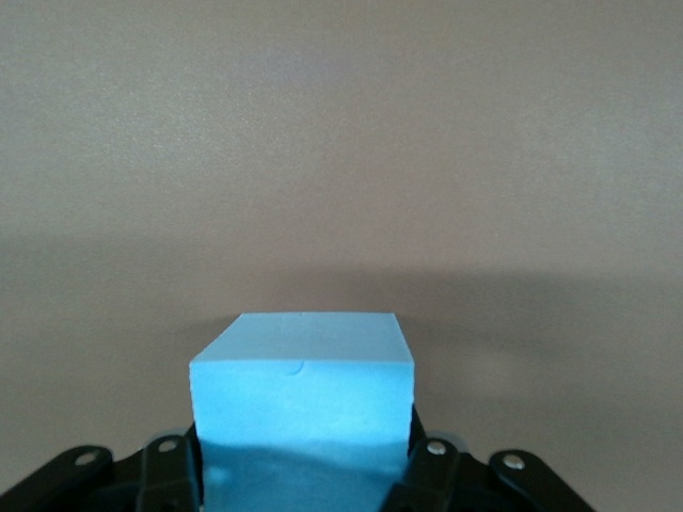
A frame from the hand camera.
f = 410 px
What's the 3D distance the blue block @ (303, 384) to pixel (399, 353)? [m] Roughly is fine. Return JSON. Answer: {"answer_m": 0.03}
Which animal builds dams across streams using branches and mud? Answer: The beaver builds dams from branches and mud.
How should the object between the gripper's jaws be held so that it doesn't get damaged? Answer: Grip it gently and evenly on opposite sides, so that it isn't dented or dropped.
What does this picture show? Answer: A light blue block sits between the black jaws of a gripper, in front of a plain greyish-beige surface with soft shadows.
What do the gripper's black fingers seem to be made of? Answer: They seem to be made of black plastic or coated metal, with metal screws.
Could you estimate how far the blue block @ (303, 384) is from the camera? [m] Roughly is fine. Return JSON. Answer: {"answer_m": 0.11}
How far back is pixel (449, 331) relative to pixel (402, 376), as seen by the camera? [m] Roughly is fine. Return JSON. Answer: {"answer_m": 0.06}
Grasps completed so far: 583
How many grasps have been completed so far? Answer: 583 grasps
